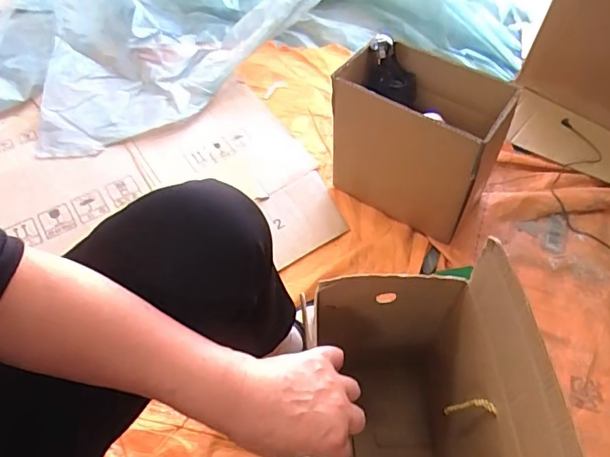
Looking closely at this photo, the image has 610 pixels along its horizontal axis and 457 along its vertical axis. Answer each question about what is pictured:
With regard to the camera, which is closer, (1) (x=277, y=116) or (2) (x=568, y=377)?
(2) (x=568, y=377)

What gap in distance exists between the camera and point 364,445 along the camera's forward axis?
60.7 cm

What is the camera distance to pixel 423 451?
0.595 m

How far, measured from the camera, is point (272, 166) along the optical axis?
3.442 feet

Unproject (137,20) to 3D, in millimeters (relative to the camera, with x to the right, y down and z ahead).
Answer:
(-408, -509, 1192)

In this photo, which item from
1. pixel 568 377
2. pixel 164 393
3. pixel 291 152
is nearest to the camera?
pixel 164 393

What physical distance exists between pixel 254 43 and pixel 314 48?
190 mm

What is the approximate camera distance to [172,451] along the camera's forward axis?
692mm

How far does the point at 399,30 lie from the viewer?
1.322 meters

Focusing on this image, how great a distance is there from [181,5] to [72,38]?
0.303 meters

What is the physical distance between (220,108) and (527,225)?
2.269 feet

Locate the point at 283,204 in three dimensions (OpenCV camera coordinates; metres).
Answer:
(-0.041, -0.048, 0.950)

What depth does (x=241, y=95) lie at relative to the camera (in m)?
1.138

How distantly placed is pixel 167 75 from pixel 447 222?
2.461 feet

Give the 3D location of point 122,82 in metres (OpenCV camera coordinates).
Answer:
(-0.440, -0.353, 1.182)

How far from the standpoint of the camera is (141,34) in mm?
1200

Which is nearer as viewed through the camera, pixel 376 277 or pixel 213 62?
pixel 376 277

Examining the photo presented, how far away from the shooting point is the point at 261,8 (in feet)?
3.791

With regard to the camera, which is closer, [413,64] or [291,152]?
[413,64]

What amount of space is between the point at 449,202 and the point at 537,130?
1.262 feet

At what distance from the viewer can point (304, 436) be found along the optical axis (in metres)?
0.339

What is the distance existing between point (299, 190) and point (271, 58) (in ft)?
1.519

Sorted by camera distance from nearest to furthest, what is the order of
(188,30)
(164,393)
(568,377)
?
(164,393)
(568,377)
(188,30)
